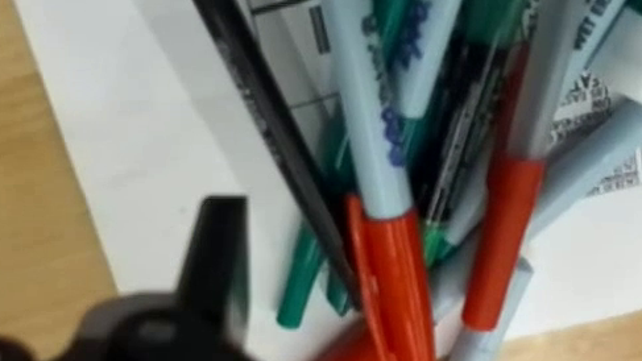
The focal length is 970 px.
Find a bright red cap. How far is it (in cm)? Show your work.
Location: (382, 239)
Endpoints: (363, 304), (429, 293)
Span in pixels = sqrt((429 - 363)**2 + (304 - 293)**2) = 67 px
Actual span ~ 1.5 cm
Depth = focal length * actual span / span in pixels = 970 * 1.5 / 67 = 21.7 cm
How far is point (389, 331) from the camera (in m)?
0.218
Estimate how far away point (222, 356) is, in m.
0.109
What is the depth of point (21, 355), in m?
0.107
